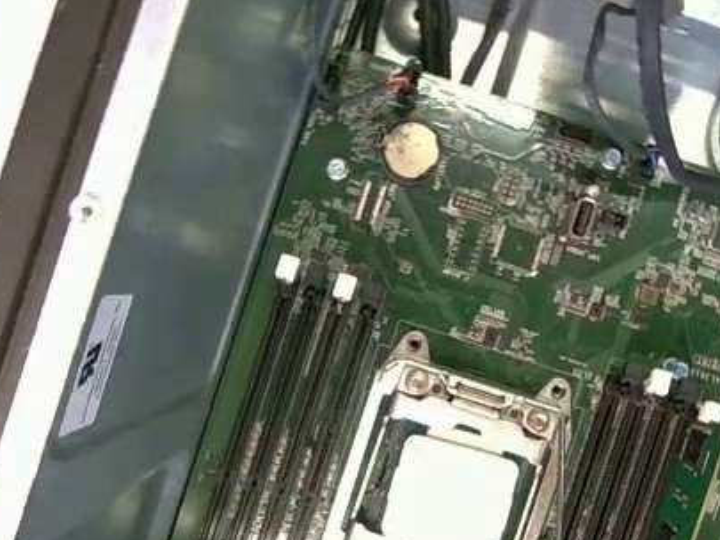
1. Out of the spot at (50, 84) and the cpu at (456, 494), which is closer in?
spot at (50, 84)
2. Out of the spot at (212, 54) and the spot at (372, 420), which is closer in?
spot at (212, 54)
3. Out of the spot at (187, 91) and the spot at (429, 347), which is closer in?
spot at (187, 91)
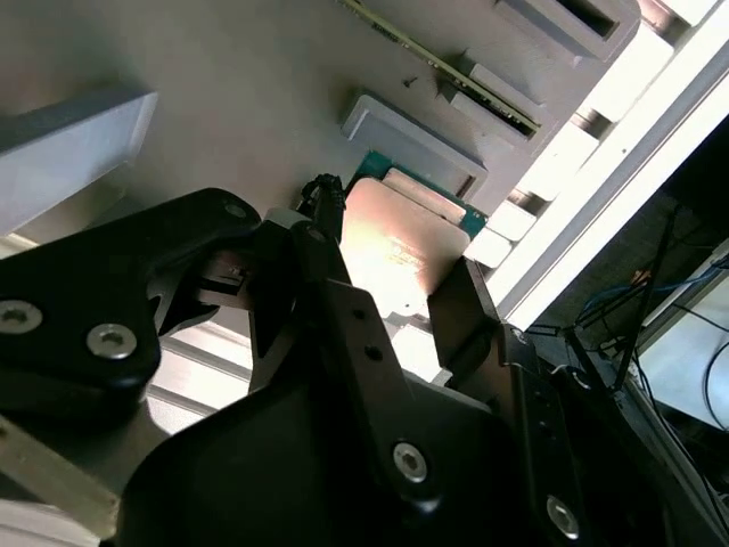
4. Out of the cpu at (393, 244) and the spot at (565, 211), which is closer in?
cpu at (393, 244)
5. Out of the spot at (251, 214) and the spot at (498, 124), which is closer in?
spot at (251, 214)
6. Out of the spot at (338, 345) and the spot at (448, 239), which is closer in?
spot at (338, 345)
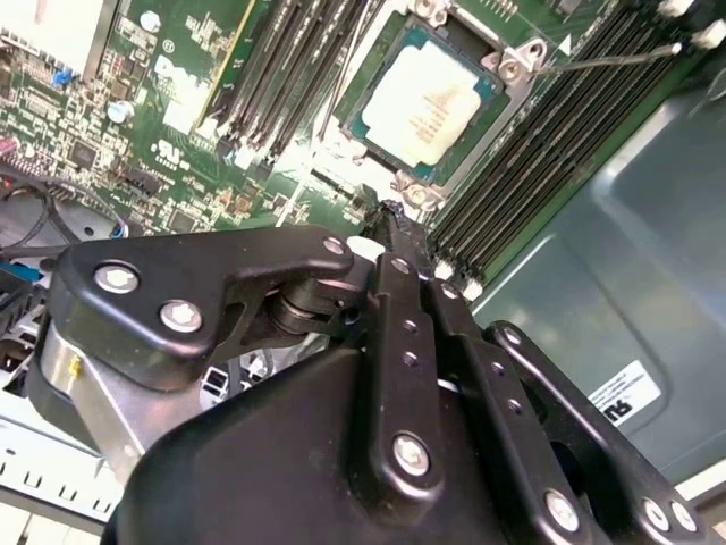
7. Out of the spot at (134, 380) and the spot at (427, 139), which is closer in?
spot at (134, 380)
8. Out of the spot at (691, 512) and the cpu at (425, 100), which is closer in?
spot at (691, 512)
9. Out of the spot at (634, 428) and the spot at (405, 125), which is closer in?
spot at (634, 428)
